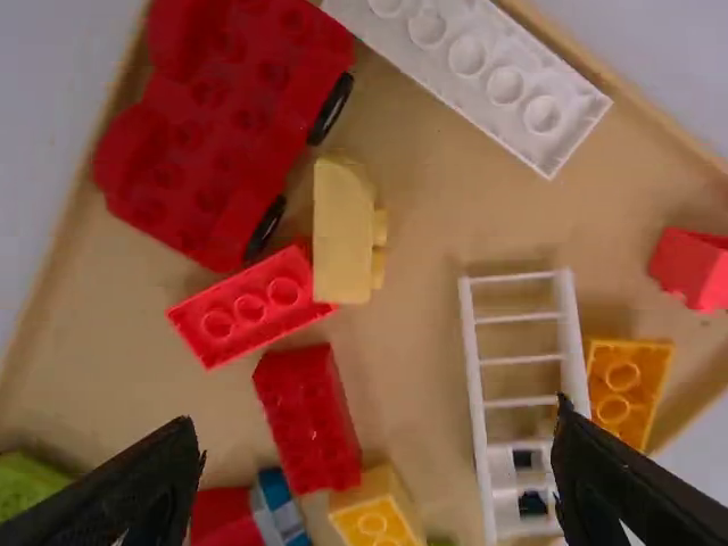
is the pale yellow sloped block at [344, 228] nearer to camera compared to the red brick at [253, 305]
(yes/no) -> yes
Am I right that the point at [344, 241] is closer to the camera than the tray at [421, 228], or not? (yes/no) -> yes
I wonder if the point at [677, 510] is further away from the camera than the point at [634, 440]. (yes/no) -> no
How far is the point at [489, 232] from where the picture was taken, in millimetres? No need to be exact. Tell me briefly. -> Maybe 180 mm.
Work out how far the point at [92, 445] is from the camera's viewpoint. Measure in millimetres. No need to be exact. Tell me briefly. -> Close to 225 mm.
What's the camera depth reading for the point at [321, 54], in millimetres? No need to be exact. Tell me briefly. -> Close to 135 mm.
